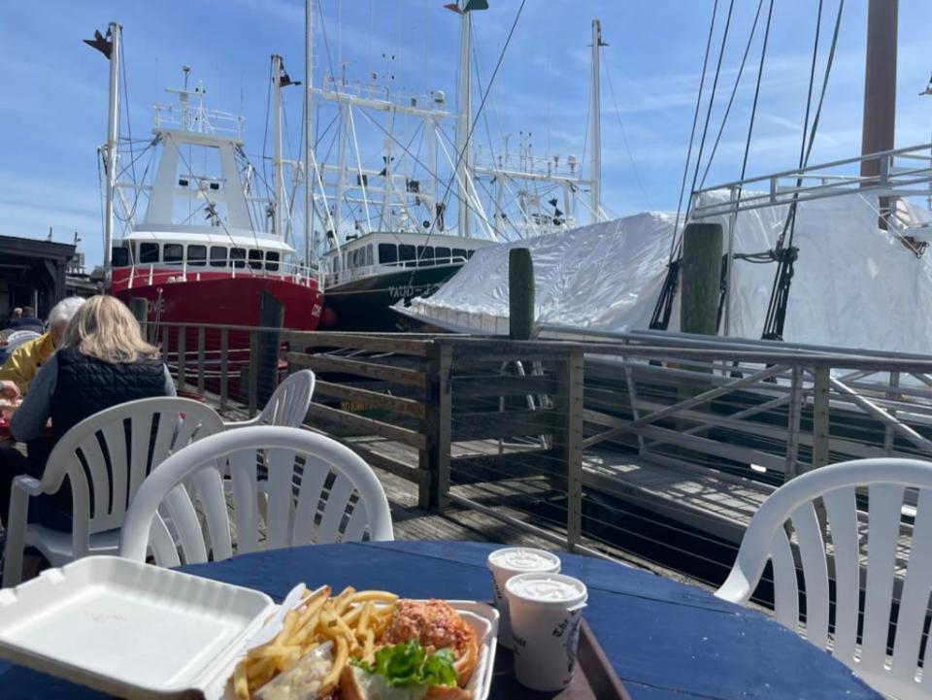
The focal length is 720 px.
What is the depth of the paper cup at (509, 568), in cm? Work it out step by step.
Edges: (556, 554), (499, 643)
Actual size: about 16.3 cm
Size in pixels = sqrt((556 - 499)^2 + (643 - 554)^2) = 106 px
Depth = focal length * actual size / size in pixels = 720 * 16.3 / 106 = 110.7 cm
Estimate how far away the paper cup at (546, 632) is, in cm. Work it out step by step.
Edges: (546, 573), (546, 692)
Actual size: about 16.2 cm
Size in pixels = 692 - 573 = 119 px
Depth = focal length * actual size / size in pixels = 720 * 16.2 / 119 = 98.0 cm
